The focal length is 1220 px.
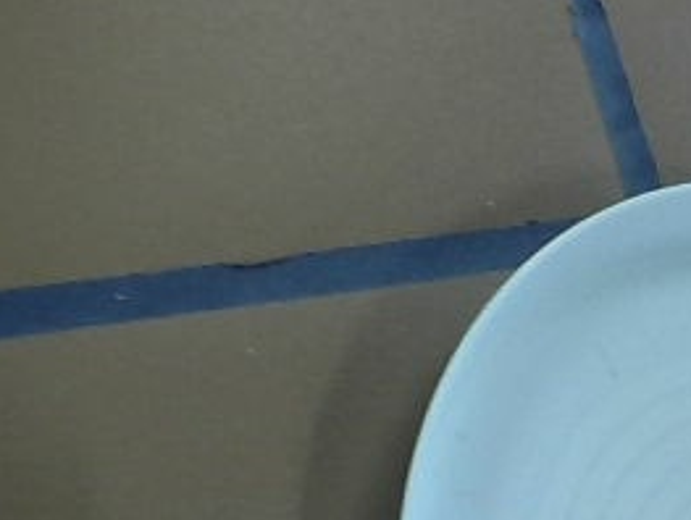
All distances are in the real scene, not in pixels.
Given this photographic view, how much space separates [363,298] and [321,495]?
43mm

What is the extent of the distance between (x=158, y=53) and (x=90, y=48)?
0.015m

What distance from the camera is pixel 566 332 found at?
27.3 cm

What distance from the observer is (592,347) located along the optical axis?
0.276m

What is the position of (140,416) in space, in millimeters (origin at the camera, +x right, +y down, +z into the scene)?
(-41, 32, 246)

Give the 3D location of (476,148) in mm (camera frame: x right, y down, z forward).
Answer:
(30, -26, 288)

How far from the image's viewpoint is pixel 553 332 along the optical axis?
0.886 ft

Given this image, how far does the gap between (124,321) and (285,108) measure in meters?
0.062

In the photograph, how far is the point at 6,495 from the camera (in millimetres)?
234

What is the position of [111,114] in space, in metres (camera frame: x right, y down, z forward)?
(-0.051, -0.032, 0.261)

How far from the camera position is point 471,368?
0.255m

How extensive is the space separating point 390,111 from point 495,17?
39 millimetres

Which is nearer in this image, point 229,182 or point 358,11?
point 229,182

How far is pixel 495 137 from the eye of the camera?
0.290 meters

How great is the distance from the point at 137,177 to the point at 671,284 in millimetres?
122

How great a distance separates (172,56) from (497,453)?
0.110 meters

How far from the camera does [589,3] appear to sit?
0.307 meters

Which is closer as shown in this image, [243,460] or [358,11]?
[243,460]

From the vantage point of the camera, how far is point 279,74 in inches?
10.88

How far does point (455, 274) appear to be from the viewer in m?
0.278
